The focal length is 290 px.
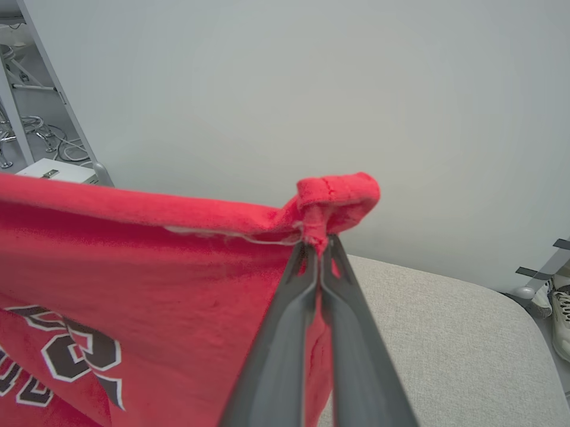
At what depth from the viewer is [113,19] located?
1.880 ft

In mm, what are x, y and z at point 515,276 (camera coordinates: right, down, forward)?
(484, 132, 569)

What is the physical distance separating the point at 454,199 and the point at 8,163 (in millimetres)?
1802

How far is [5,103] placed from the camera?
1091mm

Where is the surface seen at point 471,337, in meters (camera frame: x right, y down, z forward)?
(0.255, 0.170, 0.378)

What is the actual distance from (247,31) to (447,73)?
12.74 inches

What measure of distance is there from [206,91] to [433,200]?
49.4 centimetres

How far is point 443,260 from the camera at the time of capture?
61.6cm

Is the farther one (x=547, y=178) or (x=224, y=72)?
(x=224, y=72)

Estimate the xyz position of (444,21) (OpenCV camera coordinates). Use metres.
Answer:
(0.212, -0.257, 0.364)

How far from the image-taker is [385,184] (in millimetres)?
558

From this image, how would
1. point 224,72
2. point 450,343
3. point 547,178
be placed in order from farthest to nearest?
point 224,72
point 547,178
point 450,343

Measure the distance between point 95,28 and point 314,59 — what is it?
18.61 inches

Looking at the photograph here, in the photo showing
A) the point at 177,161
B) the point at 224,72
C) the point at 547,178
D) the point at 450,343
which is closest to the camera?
the point at 450,343

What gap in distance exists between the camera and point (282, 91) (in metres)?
0.52

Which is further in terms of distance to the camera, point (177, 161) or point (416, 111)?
point (177, 161)

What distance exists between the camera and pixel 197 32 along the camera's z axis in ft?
1.71

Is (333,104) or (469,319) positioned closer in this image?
(469,319)

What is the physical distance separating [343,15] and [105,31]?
0.49 meters

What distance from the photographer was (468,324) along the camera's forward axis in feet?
1.29

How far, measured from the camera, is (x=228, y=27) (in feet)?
1.61

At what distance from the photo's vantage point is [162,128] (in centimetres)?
71.0

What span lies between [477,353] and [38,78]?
2.95m
